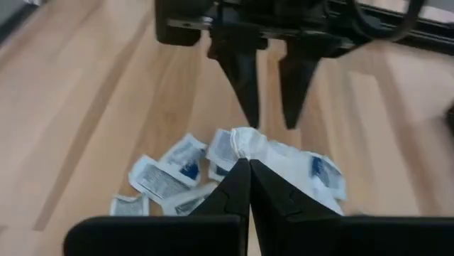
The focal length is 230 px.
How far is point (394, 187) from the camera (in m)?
0.253
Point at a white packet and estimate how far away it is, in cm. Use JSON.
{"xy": [179, 162], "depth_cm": 21.7}
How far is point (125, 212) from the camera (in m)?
0.186
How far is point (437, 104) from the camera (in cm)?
34.2
